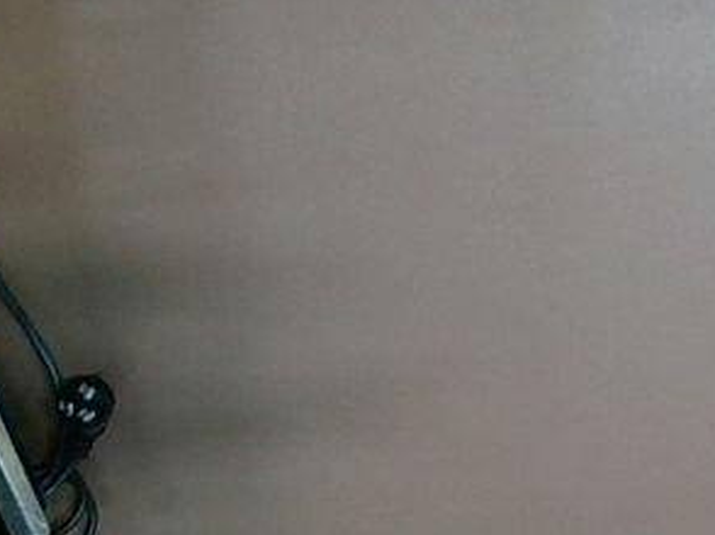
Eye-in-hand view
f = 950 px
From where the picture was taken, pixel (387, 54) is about 59cm away.
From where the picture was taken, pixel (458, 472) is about 63cm away.
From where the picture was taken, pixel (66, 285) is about 65cm away.
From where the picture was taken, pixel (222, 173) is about 62cm away.
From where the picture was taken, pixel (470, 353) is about 62cm away.
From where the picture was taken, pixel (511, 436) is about 62cm away.
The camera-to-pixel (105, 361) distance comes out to 65cm.
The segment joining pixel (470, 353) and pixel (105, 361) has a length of 24cm.
